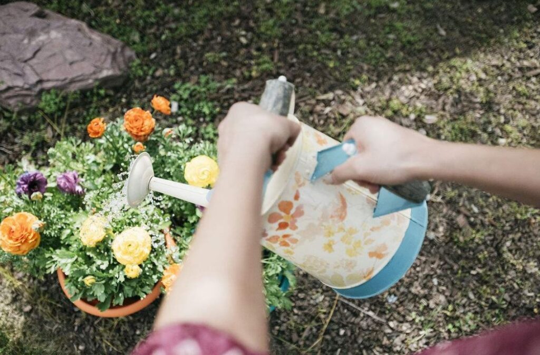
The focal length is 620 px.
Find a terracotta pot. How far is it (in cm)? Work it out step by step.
Pixel: (127, 303)
Edge pixels: (77, 307), (161, 283)
Size in the image = √((161 − 77)² + (307 − 283)²) = 87 px
Physical size ≈ 16.0 cm
Distance = focal length × physical size ÷ size in the image = 620 × 16.0 ÷ 87 = 114.0 cm
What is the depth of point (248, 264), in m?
0.593
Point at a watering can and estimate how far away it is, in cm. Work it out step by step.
Pixel: (320, 210)
Edge pixels: (141, 154), (417, 249)
Size in the image = √((417 − 141)² + (249 − 154)²) = 292 px
Physical size ≈ 39.2 cm
Distance = focal length × physical size ÷ size in the image = 620 × 39.2 ÷ 292 = 83.2 cm
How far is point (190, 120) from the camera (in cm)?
137.3
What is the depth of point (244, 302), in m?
0.587
